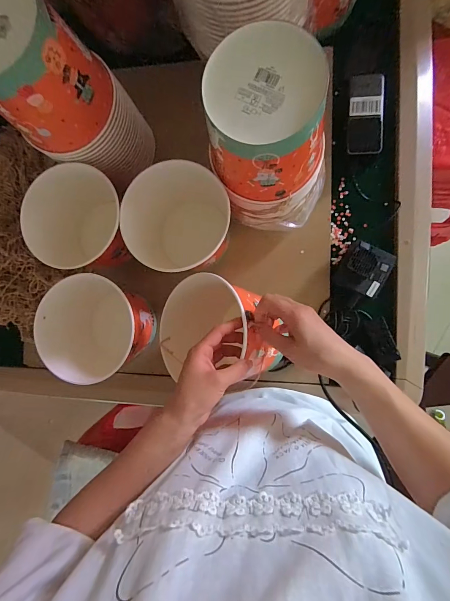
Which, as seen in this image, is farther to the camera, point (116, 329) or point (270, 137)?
point (116, 329)

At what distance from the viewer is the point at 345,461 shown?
1.035ft

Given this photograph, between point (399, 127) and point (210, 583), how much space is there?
0.661 m

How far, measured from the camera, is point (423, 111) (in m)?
0.539

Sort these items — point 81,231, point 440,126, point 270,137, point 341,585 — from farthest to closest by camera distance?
point 440,126 > point 81,231 > point 270,137 > point 341,585

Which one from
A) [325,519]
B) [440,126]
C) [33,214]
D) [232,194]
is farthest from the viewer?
[440,126]

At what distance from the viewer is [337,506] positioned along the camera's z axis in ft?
0.808

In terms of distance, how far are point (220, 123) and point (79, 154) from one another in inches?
9.93

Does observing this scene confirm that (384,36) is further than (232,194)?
Yes

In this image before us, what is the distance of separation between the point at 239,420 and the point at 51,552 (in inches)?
8.80

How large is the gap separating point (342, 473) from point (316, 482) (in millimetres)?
33

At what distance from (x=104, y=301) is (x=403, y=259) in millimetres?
547

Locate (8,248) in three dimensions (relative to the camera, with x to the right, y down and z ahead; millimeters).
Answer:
(-402, -97, 580)

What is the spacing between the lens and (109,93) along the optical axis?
450mm

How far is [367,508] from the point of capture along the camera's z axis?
0.249 metres

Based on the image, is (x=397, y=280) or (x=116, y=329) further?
(x=116, y=329)

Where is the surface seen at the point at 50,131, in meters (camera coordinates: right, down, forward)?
(-0.235, -0.228, 0.420)

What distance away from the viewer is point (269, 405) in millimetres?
454

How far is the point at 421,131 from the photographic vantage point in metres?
0.535

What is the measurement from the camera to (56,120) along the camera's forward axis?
1.330 feet

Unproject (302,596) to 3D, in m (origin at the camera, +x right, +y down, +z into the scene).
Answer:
(0.046, 0.177, 0.187)

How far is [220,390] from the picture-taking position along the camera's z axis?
0.345 meters

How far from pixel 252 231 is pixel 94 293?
1.039 ft
